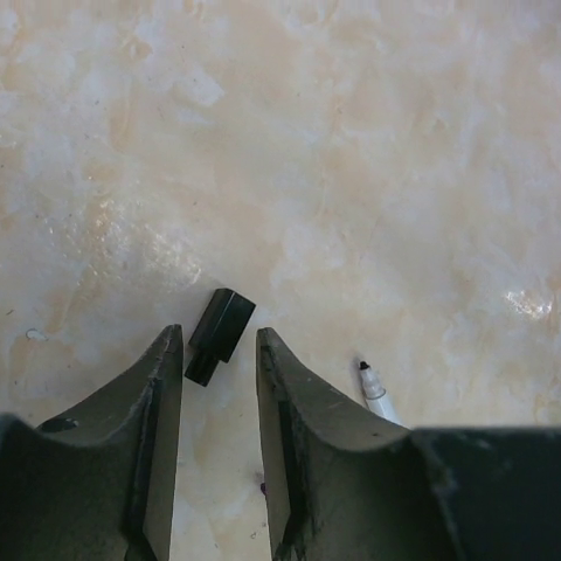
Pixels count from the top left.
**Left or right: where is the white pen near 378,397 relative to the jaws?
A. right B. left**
A.

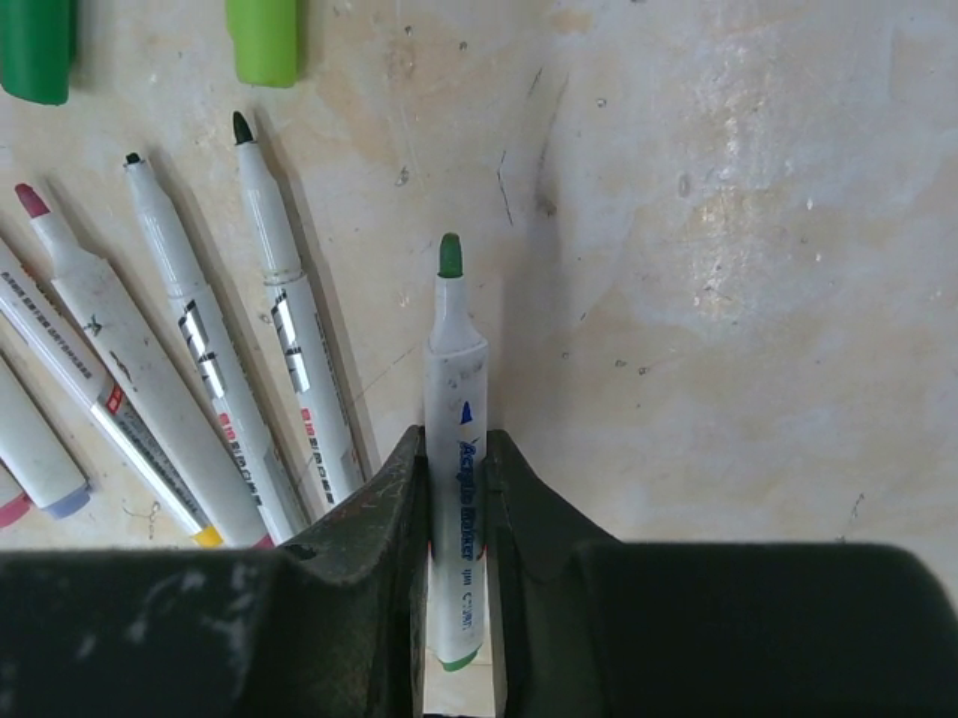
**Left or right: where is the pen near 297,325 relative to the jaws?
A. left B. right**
A.

